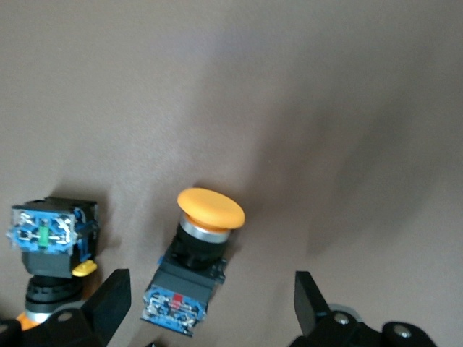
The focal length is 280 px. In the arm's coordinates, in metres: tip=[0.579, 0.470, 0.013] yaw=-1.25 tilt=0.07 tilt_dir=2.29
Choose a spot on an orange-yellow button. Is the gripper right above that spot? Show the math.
Orange-yellow button: at (211, 210)
Spot straight below the gripper: (214, 276)
Offset right in the picture ≈ 0.001 m
Offset up in the picture ≈ 0.044 m
Picture right, in the arm's axes = (cos(yaw), sin(yaw)) = (cos(-1.25), sin(-1.25)) = (0.315, -0.949)
Picture up, in the arm's axes = (-sin(yaw), cos(yaw)) = (0.949, 0.315)
Move = offset right × picture right + offset up × picture up = 0.001 × (0.315, -0.949) + 0.044 × (0.949, 0.315) = (0.042, 0.013) m
Goal = tip + move = (0.579, 0.470) + (0.042, 0.013) = (0.621, 0.483) m
Distance to move = √(0.042² + 0.013²) = 0.044 m
Lined up (within 0.02 m)? 0.044 ≥ 0.02, so no
